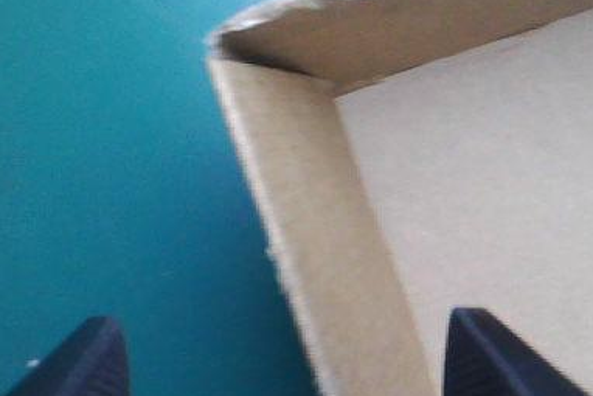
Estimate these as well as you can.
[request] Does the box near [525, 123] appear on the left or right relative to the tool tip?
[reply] Right.
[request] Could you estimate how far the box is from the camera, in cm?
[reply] 25.3 cm.
